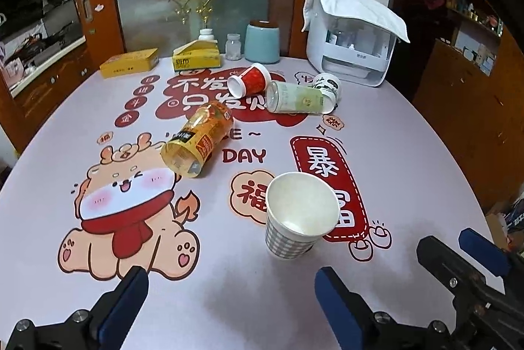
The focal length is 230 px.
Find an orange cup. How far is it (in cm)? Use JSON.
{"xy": [199, 138], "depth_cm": 29.6}
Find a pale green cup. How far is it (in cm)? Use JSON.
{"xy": [295, 97], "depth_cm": 38.0}
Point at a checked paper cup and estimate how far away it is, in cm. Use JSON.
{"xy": [299, 216], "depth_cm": 22.6}
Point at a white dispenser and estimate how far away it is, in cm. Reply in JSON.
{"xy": [353, 49], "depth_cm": 46.1}
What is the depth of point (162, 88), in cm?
49.9
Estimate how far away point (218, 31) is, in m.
0.606
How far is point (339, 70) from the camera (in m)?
0.542
